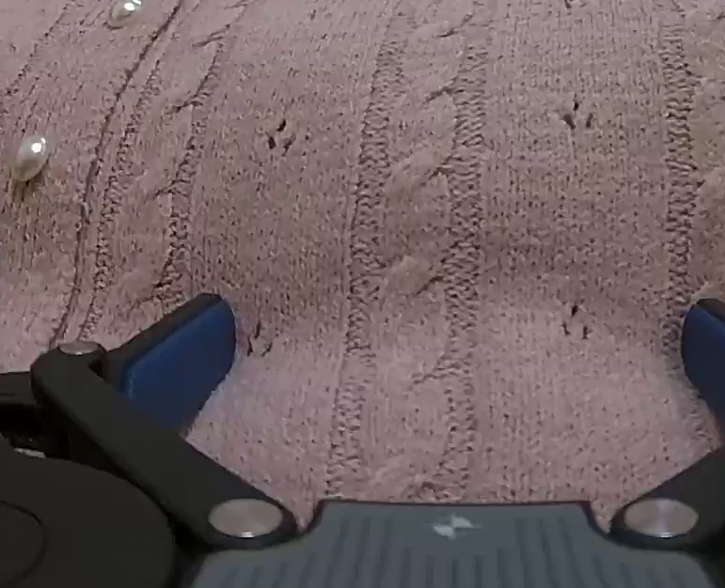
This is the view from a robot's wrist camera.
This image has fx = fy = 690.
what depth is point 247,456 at Roughly 11.9 cm
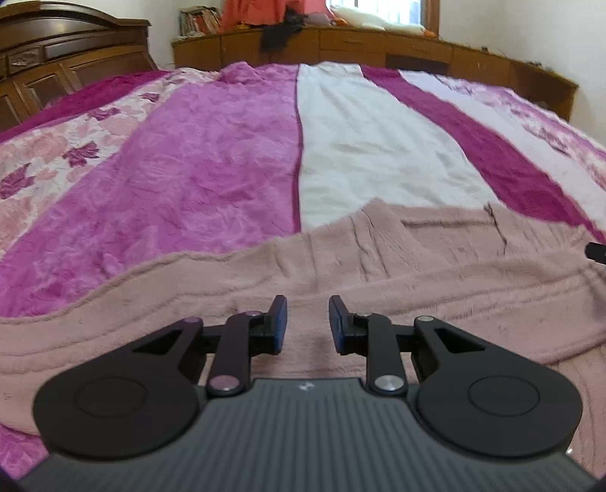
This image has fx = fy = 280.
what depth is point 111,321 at Roughly 16.6 cm
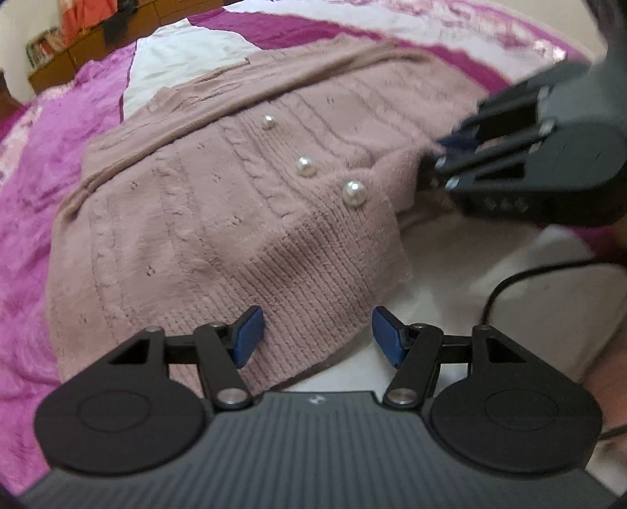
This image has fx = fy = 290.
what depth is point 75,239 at Roughly 17.2 cm
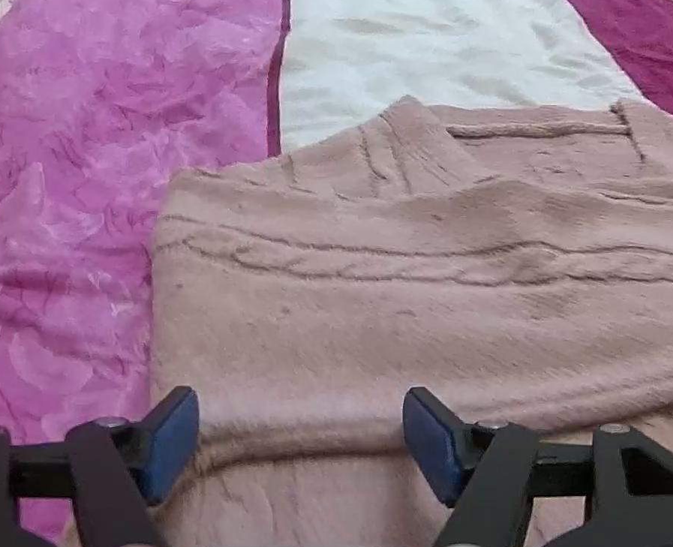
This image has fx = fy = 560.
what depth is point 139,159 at Roughly 33.3 cm
